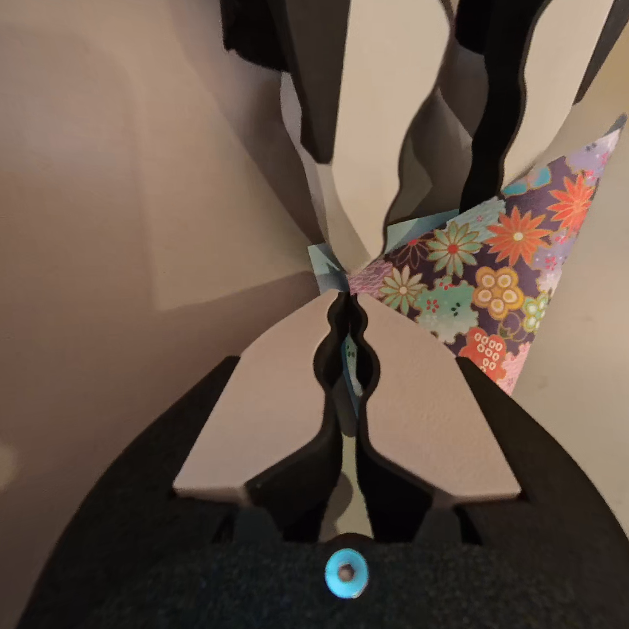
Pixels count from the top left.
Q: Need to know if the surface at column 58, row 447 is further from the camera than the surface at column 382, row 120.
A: yes
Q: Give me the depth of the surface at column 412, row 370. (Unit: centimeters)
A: 8.7 centimetres
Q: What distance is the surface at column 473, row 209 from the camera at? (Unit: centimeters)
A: 13.0 centimetres
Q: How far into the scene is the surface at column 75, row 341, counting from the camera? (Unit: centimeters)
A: 12.4 centimetres
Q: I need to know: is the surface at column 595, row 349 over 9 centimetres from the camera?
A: yes
